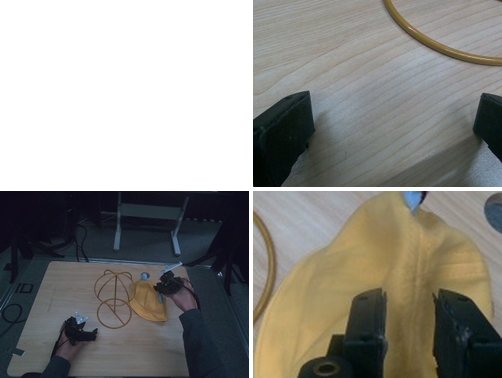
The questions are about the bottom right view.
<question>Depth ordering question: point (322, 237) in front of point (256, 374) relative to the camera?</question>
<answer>nope</answer>
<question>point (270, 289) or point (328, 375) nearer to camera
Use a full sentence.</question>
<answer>Depth-wise, of point (270, 289) and point (328, 375), the nearer is point (328, 375).</answer>
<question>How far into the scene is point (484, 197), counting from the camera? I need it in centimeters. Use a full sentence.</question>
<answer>Seen from the camera, point (484, 197) lies at a depth of 32.0 cm.</answer>
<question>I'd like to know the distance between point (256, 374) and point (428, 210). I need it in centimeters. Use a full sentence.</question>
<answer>In the real scene, point (256, 374) and point (428, 210) are separated by 20.2 cm, point to point.</answer>
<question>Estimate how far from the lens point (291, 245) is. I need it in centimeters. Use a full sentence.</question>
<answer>The depth of point (291, 245) is 28.0 cm.</answer>
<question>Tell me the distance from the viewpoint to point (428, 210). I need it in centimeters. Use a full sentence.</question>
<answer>In camera coordinates, point (428, 210) has a depth of 30.8 cm.</answer>
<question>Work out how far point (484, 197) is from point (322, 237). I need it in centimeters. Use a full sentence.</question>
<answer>Going straight from point (484, 197) to point (322, 237) covers 15.9 cm.</answer>
